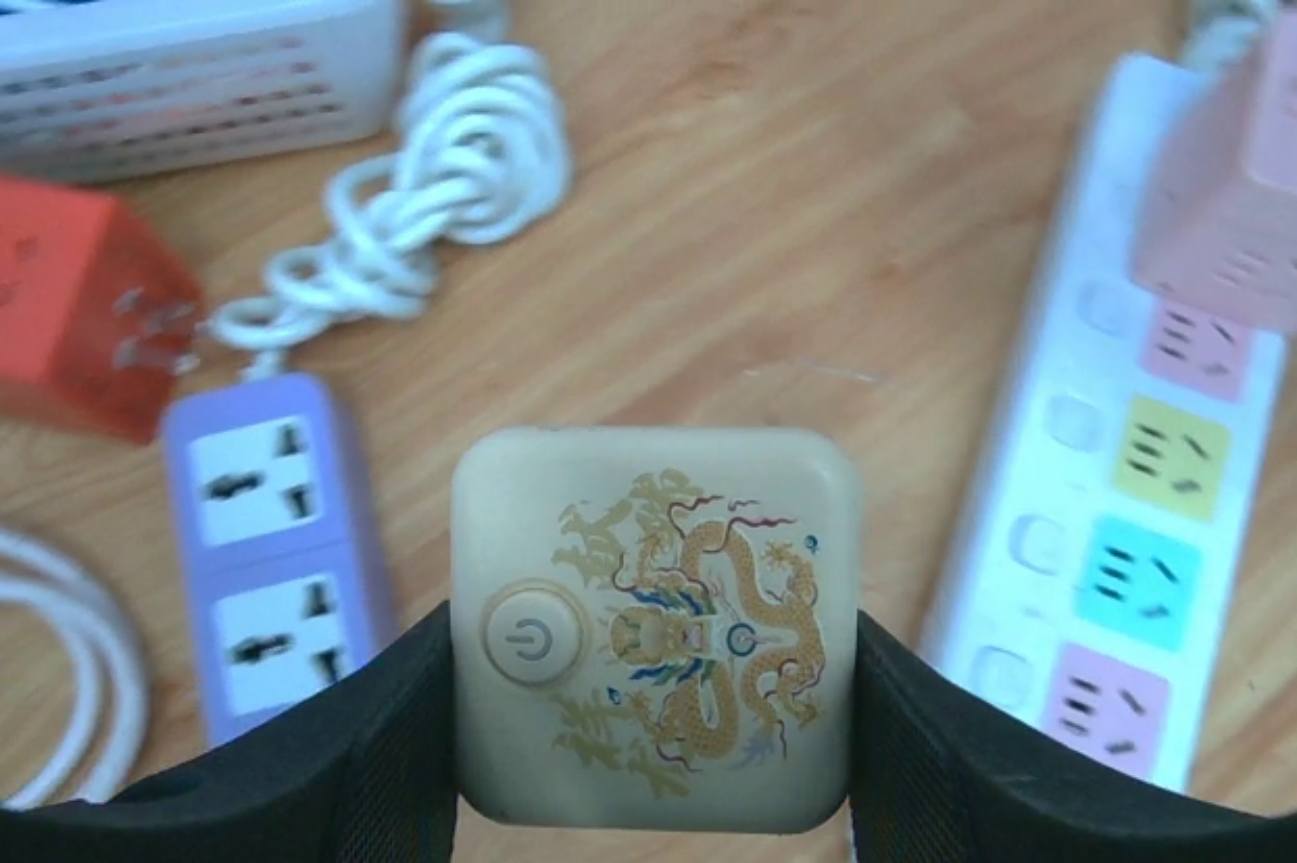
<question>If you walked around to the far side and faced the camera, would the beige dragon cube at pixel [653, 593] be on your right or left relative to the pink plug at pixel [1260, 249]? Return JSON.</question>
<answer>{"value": "right"}</answer>
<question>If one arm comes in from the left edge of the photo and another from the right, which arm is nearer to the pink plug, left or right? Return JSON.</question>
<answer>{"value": "right"}</answer>
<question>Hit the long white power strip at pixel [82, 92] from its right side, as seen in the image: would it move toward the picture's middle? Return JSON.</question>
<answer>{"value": "no"}</answer>
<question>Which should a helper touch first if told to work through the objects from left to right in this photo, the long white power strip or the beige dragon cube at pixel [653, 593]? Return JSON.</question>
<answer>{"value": "the long white power strip"}</answer>
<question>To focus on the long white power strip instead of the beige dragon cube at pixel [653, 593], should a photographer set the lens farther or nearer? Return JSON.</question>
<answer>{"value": "farther"}</answer>
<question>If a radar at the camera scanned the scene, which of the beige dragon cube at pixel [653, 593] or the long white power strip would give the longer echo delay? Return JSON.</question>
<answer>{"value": "the long white power strip"}</answer>
